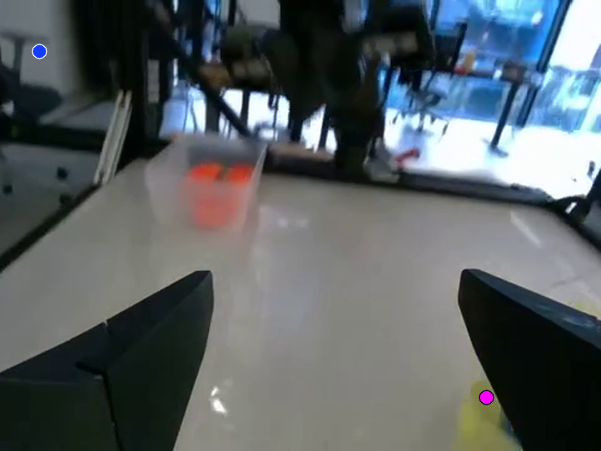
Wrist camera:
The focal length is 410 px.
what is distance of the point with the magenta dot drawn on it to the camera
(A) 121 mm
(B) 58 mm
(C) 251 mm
(C)

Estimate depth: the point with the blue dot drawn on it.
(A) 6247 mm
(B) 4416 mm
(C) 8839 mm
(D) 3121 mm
(D)

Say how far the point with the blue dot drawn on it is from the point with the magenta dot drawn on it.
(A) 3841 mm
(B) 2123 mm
(A)

